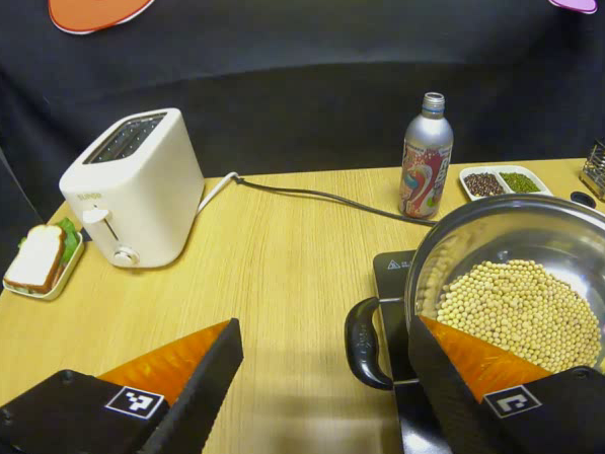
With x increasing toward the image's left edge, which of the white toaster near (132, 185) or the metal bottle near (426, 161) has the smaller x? The metal bottle
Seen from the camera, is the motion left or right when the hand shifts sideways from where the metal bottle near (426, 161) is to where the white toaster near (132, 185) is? Left
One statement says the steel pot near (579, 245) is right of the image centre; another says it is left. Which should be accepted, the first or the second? The first
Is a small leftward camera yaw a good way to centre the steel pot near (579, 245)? No
